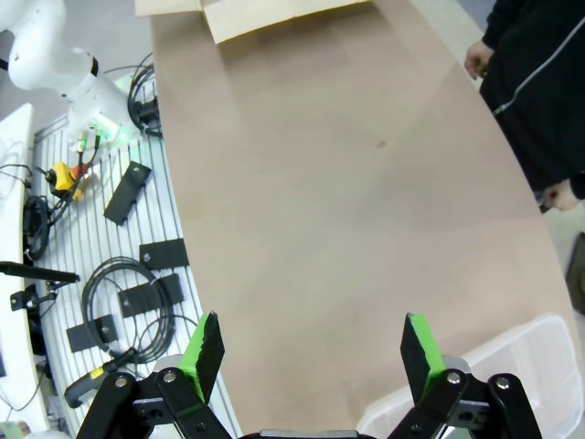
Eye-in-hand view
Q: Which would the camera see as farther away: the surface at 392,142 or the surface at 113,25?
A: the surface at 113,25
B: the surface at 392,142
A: A
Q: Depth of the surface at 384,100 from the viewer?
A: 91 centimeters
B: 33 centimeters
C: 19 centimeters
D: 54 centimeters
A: D
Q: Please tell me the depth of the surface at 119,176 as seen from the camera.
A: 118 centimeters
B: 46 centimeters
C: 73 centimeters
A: C
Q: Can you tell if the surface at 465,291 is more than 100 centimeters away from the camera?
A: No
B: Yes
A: A
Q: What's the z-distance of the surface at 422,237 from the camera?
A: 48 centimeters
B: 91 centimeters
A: A
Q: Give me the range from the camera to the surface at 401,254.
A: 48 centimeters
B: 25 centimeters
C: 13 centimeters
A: A
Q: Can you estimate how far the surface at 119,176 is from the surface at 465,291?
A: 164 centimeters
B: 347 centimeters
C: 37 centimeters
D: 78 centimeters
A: D
